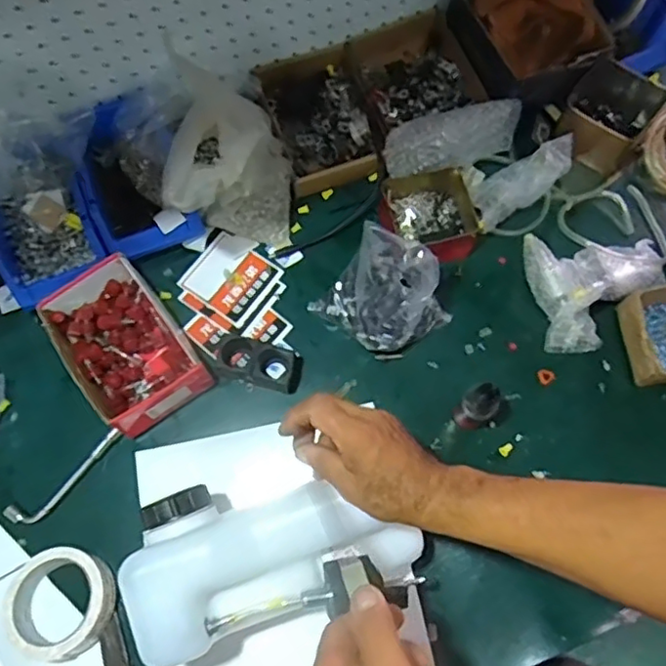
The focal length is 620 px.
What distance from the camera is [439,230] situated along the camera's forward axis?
2.453 ft

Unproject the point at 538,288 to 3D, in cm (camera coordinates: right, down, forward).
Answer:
(23.2, -5.0, 69.7)

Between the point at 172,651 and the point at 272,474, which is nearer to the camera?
the point at 172,651

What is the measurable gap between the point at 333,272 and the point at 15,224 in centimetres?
38.0

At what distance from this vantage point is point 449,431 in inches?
26.70

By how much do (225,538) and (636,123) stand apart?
2.312 ft

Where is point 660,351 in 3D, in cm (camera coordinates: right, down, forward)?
(36.6, 2.0, 68.8)

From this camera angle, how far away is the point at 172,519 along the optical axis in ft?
1.811

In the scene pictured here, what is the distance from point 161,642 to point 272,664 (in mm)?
151

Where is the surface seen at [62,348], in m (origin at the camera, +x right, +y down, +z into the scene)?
(-0.296, 0.017, 0.676)

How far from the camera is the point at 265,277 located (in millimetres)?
751

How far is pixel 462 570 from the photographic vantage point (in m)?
0.629

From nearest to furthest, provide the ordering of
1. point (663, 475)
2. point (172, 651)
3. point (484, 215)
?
1. point (172, 651)
2. point (663, 475)
3. point (484, 215)

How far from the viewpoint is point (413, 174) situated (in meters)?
0.736

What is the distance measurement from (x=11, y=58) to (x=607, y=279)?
67.4cm

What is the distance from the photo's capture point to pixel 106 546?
25.06 inches

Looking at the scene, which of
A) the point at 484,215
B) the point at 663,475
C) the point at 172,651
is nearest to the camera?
the point at 172,651

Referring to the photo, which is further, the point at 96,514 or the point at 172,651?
the point at 96,514

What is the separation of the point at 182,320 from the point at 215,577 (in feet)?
1.020

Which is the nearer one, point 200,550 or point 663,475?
point 200,550

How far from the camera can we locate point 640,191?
0.765 meters

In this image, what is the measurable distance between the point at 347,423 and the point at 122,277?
0.371 meters

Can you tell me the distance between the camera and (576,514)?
0.413m
